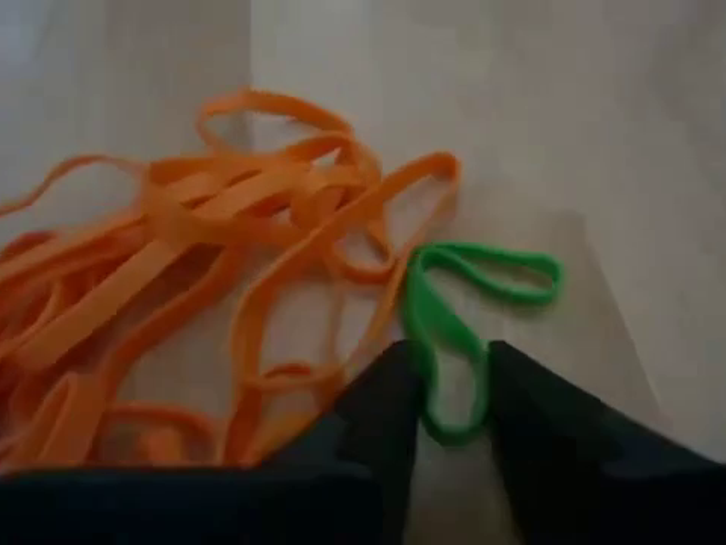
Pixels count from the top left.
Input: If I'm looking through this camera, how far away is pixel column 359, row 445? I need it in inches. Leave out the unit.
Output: 2.5
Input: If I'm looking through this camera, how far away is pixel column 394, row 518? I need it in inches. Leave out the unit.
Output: 2.9
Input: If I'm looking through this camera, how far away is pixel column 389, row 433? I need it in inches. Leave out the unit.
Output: 2.7
